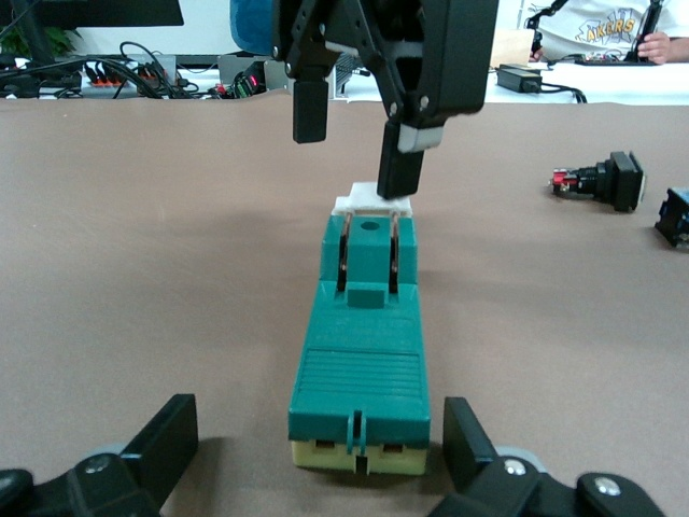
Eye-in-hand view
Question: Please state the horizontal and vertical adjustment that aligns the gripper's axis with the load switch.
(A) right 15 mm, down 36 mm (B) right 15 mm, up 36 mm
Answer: B

